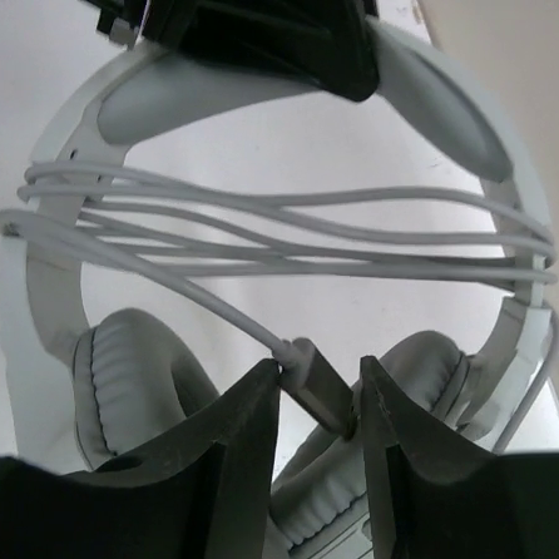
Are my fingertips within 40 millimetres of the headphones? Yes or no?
No

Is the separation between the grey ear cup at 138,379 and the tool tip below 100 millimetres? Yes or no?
Yes

